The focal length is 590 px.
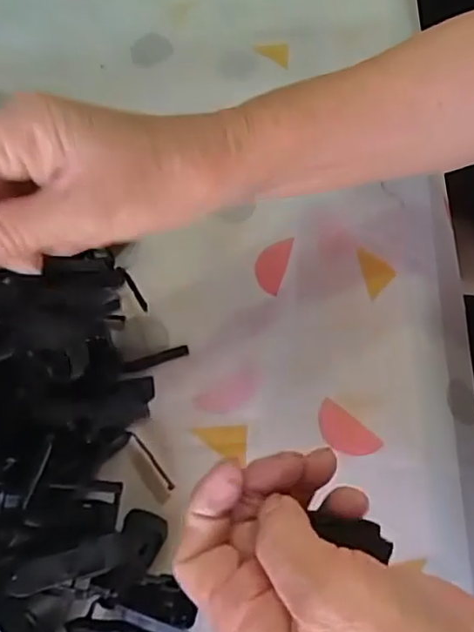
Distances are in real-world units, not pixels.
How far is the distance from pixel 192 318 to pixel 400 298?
0.127m

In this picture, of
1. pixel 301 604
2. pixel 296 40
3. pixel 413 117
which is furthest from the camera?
pixel 296 40

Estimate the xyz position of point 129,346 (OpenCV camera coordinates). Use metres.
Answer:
(-0.059, 0.016, 0.355)

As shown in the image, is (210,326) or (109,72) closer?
(210,326)

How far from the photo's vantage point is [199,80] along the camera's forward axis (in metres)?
0.441

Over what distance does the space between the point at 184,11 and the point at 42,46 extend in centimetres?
10.8

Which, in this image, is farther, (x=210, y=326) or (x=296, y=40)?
(x=296, y=40)

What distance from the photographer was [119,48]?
447 mm

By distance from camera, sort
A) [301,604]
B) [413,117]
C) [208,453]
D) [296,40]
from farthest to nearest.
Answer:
[296,40], [208,453], [413,117], [301,604]

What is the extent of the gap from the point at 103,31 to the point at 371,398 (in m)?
0.338

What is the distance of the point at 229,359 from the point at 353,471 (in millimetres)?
95

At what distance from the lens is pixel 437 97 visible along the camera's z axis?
0.281 metres

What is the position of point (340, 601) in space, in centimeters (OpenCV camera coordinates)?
(3.4, 8.9, 18.8)

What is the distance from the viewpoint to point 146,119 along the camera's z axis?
0.248 metres

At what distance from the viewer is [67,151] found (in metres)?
0.236

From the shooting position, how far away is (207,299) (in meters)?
0.363

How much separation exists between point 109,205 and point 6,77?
271mm

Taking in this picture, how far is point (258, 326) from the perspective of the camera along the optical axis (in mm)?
355

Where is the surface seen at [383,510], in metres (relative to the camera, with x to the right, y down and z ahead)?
(0.077, 0.099, 0.298)

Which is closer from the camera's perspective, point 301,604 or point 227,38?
point 301,604

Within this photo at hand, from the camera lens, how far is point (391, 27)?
1.405 feet

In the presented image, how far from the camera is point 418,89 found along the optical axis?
0.278 m

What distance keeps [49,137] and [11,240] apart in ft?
0.137
